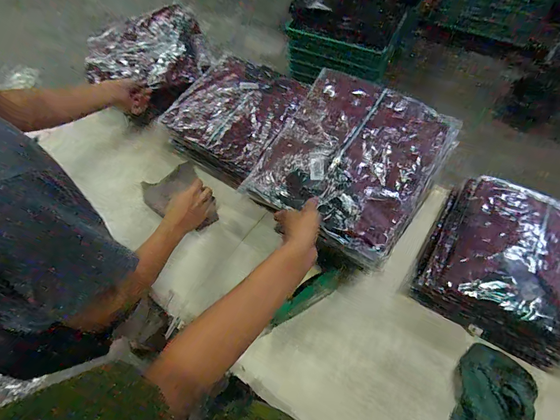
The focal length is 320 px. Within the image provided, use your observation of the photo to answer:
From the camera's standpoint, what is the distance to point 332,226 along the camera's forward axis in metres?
0.557

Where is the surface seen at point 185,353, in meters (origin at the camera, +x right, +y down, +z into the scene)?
(-0.113, 0.172, 0.382)

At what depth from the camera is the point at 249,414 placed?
57.0 centimetres

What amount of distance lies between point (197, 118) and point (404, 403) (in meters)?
0.834

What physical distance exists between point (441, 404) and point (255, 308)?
472 mm

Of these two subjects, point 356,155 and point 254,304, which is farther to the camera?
point 356,155

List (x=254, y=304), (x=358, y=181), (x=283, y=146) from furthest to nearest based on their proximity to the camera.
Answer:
(x=283, y=146), (x=358, y=181), (x=254, y=304)

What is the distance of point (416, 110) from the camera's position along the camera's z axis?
639 millimetres

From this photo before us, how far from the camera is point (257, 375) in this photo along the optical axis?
26.22 inches

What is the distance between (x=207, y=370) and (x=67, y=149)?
80.4 cm

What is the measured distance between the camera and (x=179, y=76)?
963 millimetres

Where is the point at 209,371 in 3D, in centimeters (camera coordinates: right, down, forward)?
(-8.8, 20.2, 39.9)

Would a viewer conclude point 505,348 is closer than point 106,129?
Yes

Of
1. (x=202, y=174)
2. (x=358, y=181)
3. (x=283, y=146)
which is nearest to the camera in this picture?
(x=358, y=181)

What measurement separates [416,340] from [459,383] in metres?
0.103

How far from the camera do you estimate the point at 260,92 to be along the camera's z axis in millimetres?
899

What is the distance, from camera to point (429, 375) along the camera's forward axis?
65.0 cm

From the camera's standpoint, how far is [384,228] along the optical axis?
1.845 ft

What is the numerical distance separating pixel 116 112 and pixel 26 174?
27.34 inches

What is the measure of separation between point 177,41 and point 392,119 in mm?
736

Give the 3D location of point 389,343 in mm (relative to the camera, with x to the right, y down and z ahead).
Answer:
(235, 285, 684)

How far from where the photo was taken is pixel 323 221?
0.556 m

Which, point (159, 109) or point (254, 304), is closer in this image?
point (254, 304)
